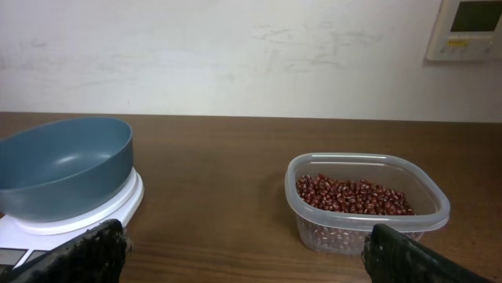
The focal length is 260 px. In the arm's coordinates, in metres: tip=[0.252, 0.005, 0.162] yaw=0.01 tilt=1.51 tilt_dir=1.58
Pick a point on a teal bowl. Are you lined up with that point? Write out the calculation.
Teal bowl: pixel (63, 160)
Where the gripper would land, going straight down: below the image
Gap right in the image ≈ -0.276 m
Gap up in the image ≈ 0.243 m
Image right, in the arm's axes = (cos(yaw), sin(yaw)) = (cos(0.01), sin(0.01)) = (1.000, 0.010)
Image up, in the arm's axes = (-sin(yaw), cos(yaw)) = (-0.010, 1.000)
Move = gap right × image right + gap up × image up = -0.276 × (1.000, 0.010) + 0.243 × (-0.010, 1.000) = (-0.278, 0.240) m
Target = tip + move = (0.252, 0.005) + (-0.278, 0.240) = (-0.026, 0.245) m
Distance to move = √((-0.278)² + 0.240²) = 0.367 m
Lined up (within 0.02 m)? 0.367 ≥ 0.02, so no
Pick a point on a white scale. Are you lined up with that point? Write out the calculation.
White scale: pixel (118, 202)
Where the gripper would land, going straight down: below the image
Gap right in the image ≈ -0.166 m
Gap up in the image ≈ 0.172 m
Image right, in the arm's axes = (cos(yaw), sin(yaw)) = (cos(0.01), sin(0.01)) = (1.000, 0.010)
Image up, in the arm's axes = (-sin(yaw), cos(yaw)) = (-0.010, 1.000)
Move = gap right × image right + gap up × image up = -0.166 × (1.000, 0.010) + 0.172 × (-0.010, 1.000) = (-0.168, 0.170) m
Target = tip + move = (0.252, 0.005) + (-0.168, 0.170) = (0.084, 0.175) m
Distance to move = √((-0.168)² + 0.170²) = 0.239 m
Lined up (within 0.02 m)? 0.239 ≥ 0.02, so no
